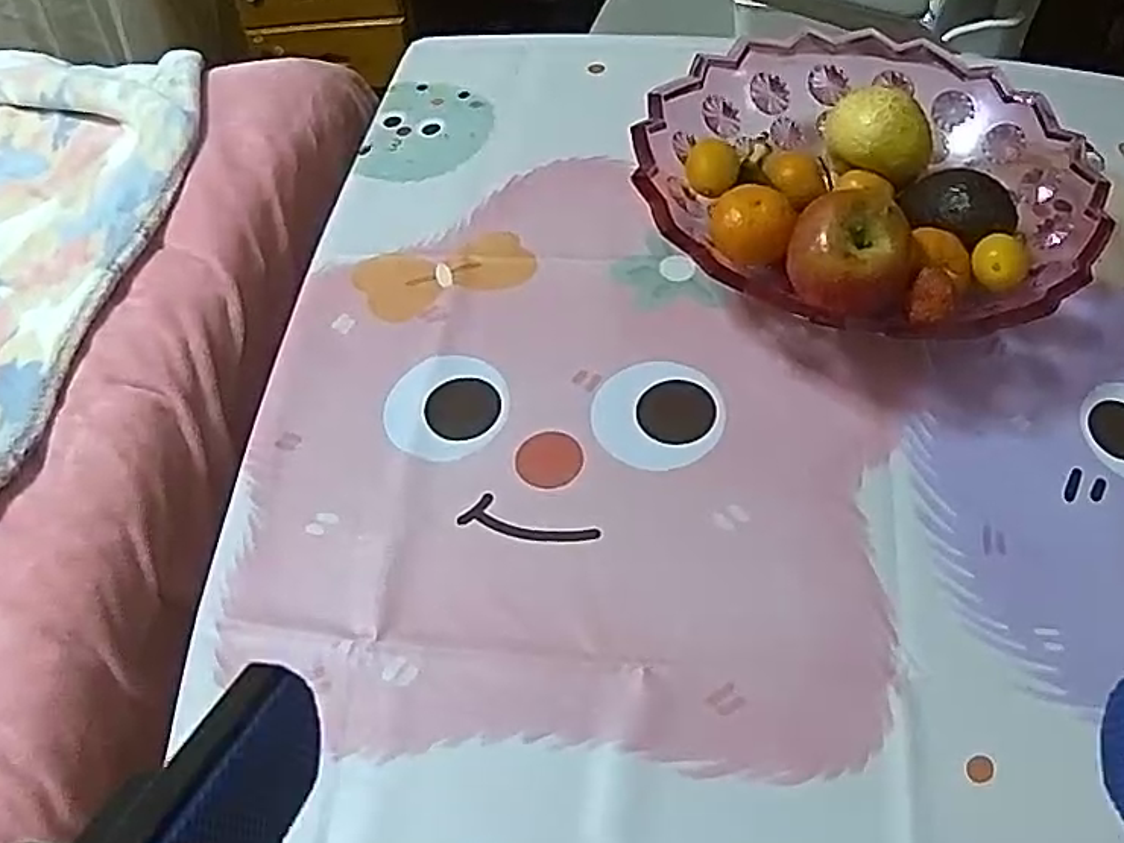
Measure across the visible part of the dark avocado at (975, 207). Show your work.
Physical span ≈ 6.7 cm
Endpoints: (909, 184), (1018, 223)
Span in pixels = √((1018 - 909)² + (223 - 184)²) = 116 px
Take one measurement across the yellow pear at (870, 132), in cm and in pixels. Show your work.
Physical span ≈ 6.8 cm
Endpoints: (820, 132), (934, 132)
Span in pixels = 934 - 820 = 114 px
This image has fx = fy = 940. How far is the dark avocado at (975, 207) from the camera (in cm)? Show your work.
Distance from the camera = focal length · physical span / span in pixels = 940 · 6.7 / 116 = 54.3 cm
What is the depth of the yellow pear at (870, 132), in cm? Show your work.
Distance from the camera = focal length · physical span / span in pixels = 940 · 6.8 / 114 = 56.1 cm
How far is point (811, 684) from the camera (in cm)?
39.8
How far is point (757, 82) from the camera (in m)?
0.58
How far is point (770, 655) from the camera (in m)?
0.41
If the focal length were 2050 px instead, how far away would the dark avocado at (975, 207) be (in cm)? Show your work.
Distance from the camera = focal length · physical span / span in pixels = 2050 · 6.7 / 116 = 118.4 cm
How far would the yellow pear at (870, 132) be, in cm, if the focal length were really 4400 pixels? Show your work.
Distance from the camera = focal length · physical span / span in pixels = 4400 · 6.8 / 114 = 262.5 cm
